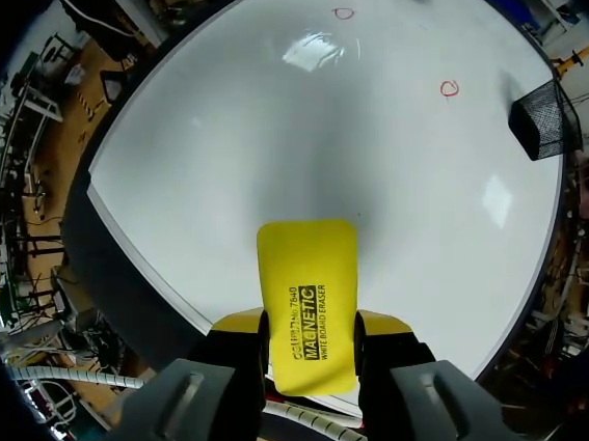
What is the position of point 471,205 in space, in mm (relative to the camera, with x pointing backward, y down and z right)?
(-165, -14, 173)

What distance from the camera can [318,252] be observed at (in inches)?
3.83

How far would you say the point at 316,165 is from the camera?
17.6 cm

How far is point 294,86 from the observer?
0.178 meters

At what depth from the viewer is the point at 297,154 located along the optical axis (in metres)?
0.177

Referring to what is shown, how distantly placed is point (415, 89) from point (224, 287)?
0.267 meters

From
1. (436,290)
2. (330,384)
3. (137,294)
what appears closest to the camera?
(330,384)

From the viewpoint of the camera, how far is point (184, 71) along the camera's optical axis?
0.188 meters

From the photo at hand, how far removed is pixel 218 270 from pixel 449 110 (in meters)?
0.279

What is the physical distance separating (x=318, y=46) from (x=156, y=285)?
11.82 inches

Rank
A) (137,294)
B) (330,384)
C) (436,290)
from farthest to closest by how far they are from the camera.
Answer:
(137,294) > (436,290) > (330,384)

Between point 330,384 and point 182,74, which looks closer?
point 330,384

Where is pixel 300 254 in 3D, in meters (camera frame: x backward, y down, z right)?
(-0.098, 0.015, 0.003)

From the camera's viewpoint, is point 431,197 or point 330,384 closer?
point 330,384

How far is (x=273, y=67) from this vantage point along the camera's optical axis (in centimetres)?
18.0

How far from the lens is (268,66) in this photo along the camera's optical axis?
7.11 inches

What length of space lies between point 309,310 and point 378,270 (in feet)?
0.330

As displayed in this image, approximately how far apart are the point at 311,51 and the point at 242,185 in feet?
0.516

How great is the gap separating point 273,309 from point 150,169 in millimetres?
192

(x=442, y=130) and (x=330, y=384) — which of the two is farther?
(x=442, y=130)

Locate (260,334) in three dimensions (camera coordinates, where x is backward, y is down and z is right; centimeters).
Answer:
(-8.0, 4.6, -1.5)

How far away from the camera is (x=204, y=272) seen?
0.181 metres

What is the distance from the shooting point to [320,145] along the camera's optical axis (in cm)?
17.6
